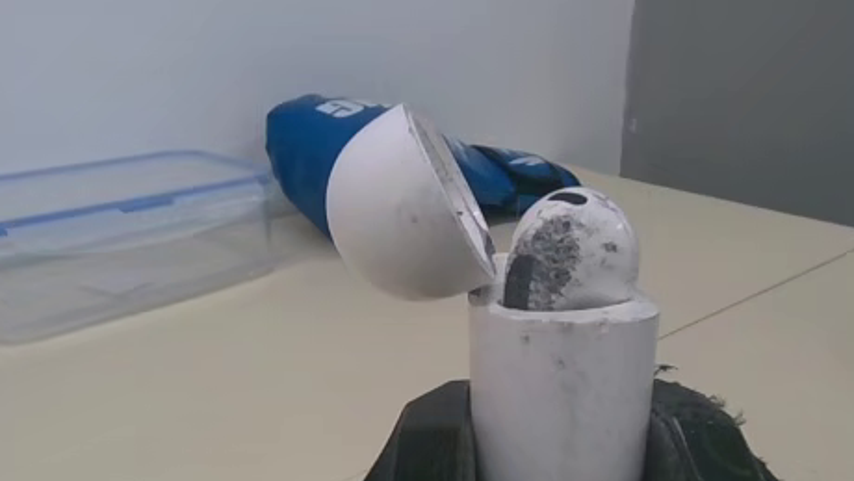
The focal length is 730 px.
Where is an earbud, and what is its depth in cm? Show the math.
Position in the image: (574, 244)
Endpoints: (511, 249), (637, 249)
Span in the image = 637 - 511 = 126 px
Real span ≈ 1.3 cm
Distance from the camera = focal length * real span / span in the image = 730 * 1.3 / 126 = 7.5 cm
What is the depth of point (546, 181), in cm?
64.2
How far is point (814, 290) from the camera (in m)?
0.489
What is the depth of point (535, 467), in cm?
7.6
